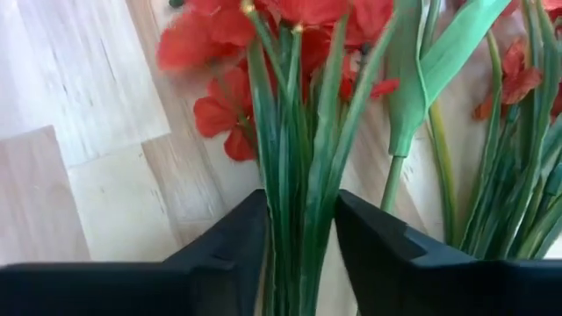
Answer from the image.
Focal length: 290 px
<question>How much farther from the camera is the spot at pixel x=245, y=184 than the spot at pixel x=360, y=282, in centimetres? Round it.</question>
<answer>about 4 centimeters</answer>
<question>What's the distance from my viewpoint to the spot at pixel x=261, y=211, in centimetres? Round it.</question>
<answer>about 9 centimeters</answer>
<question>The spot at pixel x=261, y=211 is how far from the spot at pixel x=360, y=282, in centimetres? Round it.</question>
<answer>about 4 centimeters</answer>
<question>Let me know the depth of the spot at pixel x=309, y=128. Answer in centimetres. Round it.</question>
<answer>about 10 centimeters</answer>
